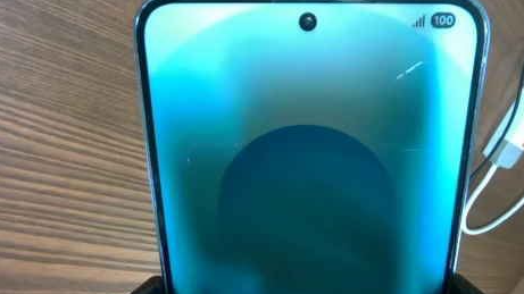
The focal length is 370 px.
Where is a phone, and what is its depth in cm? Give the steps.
Pixel: (309, 85)
Opposite edges: (151, 179), (465, 179)
Size in pixels = 465 - 151 = 314 px
Actual size ~ 7.1 cm
Depth = focal length * actual size / size in pixels = 370 * 7.1 / 314 = 8.4 cm
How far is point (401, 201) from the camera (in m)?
0.083
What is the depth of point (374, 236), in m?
0.085
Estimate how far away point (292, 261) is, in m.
0.087
